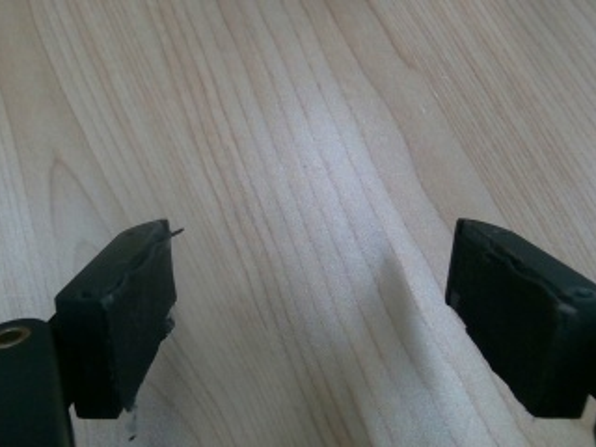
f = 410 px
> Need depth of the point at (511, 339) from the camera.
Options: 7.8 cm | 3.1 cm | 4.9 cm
7.8 cm
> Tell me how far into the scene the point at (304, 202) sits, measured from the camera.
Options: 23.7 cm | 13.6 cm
13.6 cm
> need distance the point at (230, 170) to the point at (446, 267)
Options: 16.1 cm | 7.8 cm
7.8 cm
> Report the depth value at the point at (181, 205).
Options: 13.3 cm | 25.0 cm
13.3 cm
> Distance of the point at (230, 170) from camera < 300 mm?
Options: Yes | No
Yes
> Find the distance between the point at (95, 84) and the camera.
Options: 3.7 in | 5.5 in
5.5 in
